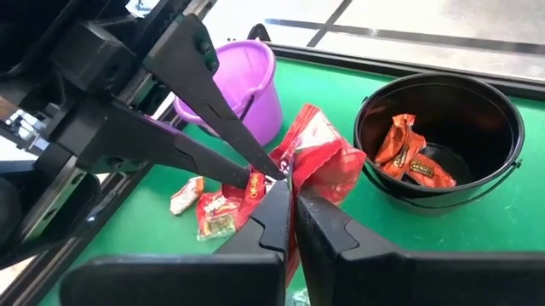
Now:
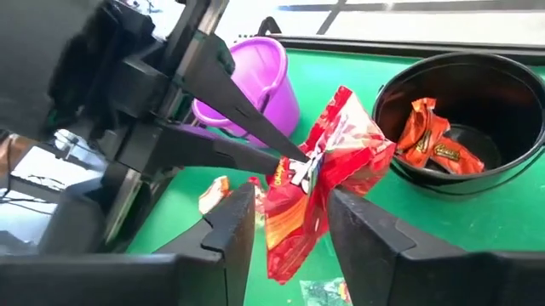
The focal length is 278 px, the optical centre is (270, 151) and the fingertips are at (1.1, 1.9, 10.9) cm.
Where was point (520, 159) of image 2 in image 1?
[490, 177]
